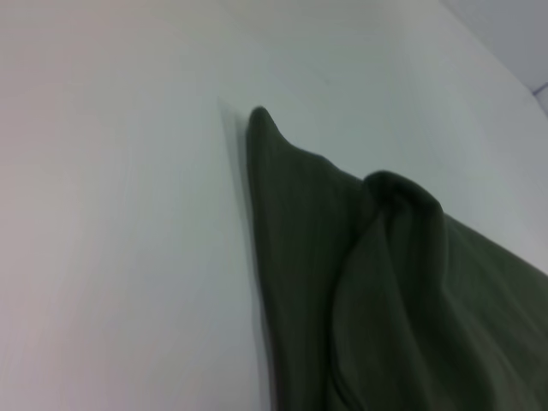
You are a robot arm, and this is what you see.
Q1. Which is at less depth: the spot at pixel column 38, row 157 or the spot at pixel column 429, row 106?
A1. the spot at pixel column 38, row 157

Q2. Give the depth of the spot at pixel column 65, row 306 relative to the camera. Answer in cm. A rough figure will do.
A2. That's 17 centimeters.

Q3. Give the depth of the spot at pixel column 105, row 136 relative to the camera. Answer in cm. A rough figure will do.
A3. About 22 centimeters.

